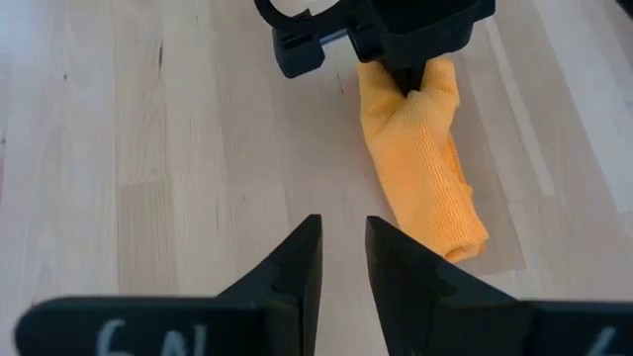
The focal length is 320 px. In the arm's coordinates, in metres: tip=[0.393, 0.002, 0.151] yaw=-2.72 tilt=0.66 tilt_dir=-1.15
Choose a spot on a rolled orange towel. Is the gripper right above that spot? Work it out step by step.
Rolled orange towel: pixel (423, 157)
Spot straight below the gripper: (327, 260)
Error right in the image ~ 0.071 m
Error up in the image ~ 0.073 m
Image right, in the arm's axes = (cos(yaw), sin(yaw)) = (cos(-2.72), sin(-2.72)) = (-0.912, -0.409)
Image up, in the arm's axes = (-sin(yaw), cos(yaw)) = (0.409, -0.912)
Move = error right * image right + error up * image up = 0.071 * (-0.912, -0.409) + 0.073 * (0.409, -0.912) = (-0.035, -0.096) m
Target = tip + move = (0.393, 0.002) + (-0.035, -0.096) = (0.358, -0.094) m
Length of the move = sqrt((-0.035)**2 + (-0.096)**2) = 0.102 m
Lined up (within 0.02 m)? 0.102 >= 0.02, so no
